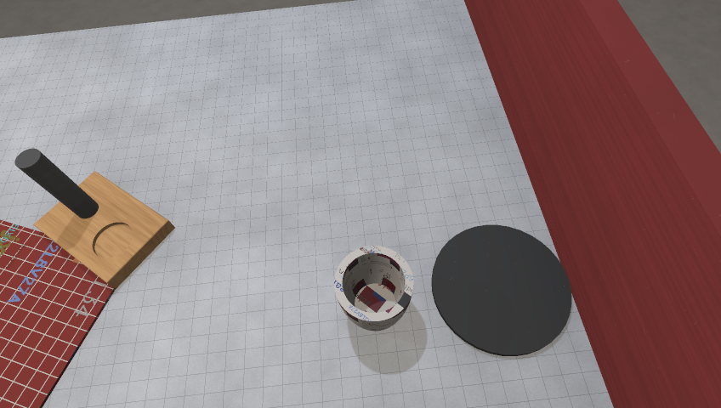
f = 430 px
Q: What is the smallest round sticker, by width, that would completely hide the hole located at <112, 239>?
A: 2.9 cm
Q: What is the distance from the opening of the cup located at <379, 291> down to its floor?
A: 3.9 cm
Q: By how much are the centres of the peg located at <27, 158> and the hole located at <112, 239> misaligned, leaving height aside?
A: 3.7 cm
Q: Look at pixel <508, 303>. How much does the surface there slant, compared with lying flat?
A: 0 degrees
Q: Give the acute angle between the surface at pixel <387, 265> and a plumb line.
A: 4 degrees
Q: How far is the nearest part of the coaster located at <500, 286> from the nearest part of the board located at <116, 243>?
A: 19.6 cm
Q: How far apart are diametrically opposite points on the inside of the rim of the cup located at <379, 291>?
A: 3.7 cm
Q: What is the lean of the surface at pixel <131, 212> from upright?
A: 90 degrees
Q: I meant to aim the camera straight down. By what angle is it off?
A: 31 degrees
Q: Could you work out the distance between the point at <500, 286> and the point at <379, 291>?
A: 8.1 cm
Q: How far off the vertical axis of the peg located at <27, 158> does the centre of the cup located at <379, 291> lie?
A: 22.9 cm
